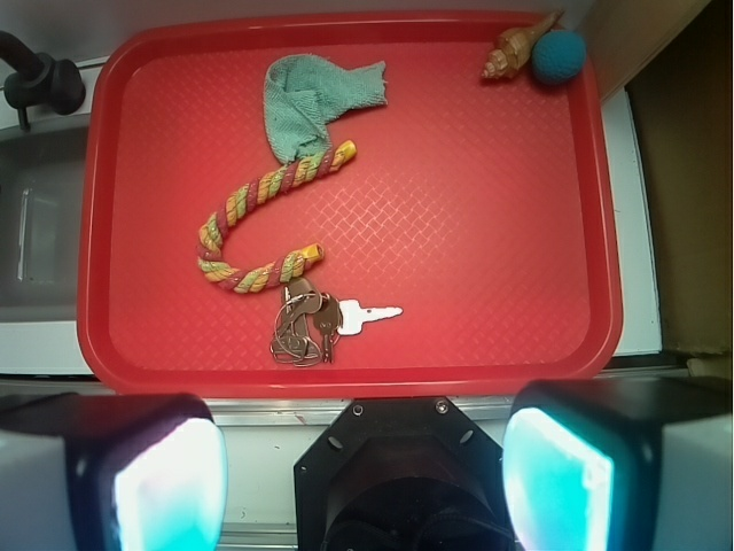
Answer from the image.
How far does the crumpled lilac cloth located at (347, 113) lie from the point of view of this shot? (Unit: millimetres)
I'd need a view that shows the crumpled lilac cloth, and this one doesn't.
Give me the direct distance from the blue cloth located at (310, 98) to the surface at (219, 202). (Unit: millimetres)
The distance is about 107 mm.
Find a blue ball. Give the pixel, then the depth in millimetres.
(557, 55), 265 mm
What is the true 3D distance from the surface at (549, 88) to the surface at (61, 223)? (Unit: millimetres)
roughly 426 mm
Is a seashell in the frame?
Yes.
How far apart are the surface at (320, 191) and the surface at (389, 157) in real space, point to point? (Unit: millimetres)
Best guess: 60 mm.
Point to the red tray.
(494, 230)
